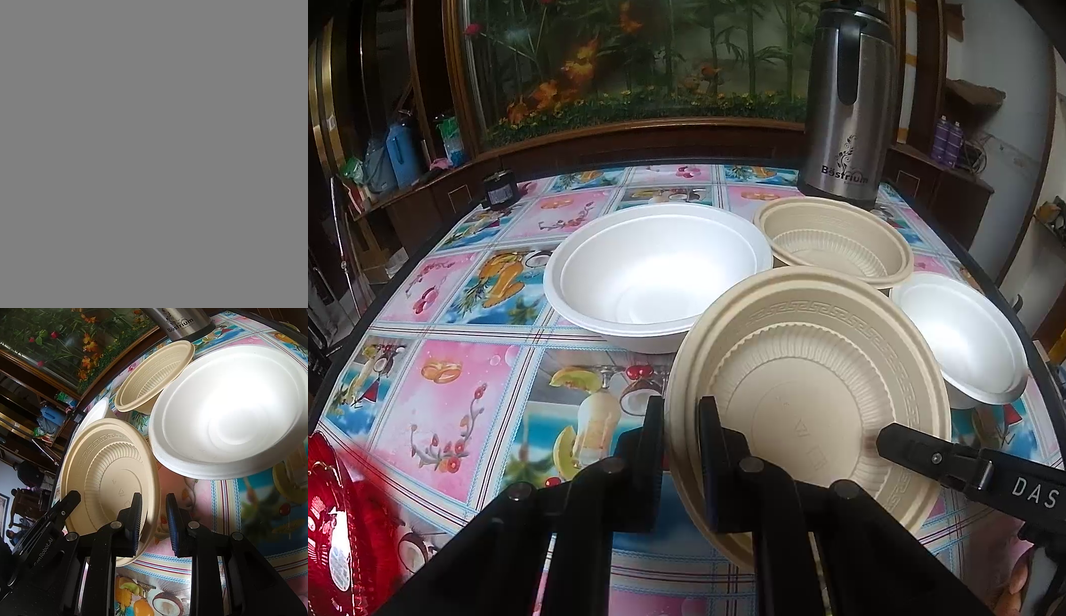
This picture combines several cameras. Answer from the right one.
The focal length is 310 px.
For the beige plate at <811, 402> versus the table at <459, 367>, closer to the camera is the beige plate.
Going straight from the beige bowl at <835, 242> to the steel thermos at <849, 109> covers 19 cm.
Of the small dark jar at <500, 189> and the steel thermos at <849, 109>, the one nearer the lens is the steel thermos.
From the look of it, point <729, 323> is 14 cm from the camera.
Out of the large white bowl at <657, 276> and point <877, 505>, the one further from the camera is the large white bowl at <657, 276>.
Weighing point <462, 217> against the beige bowl at <835, 242> for camera distance, the nearer is the beige bowl at <835, 242>.
Along the camera's viewing axis, point <891, 186> is 46 cm out.
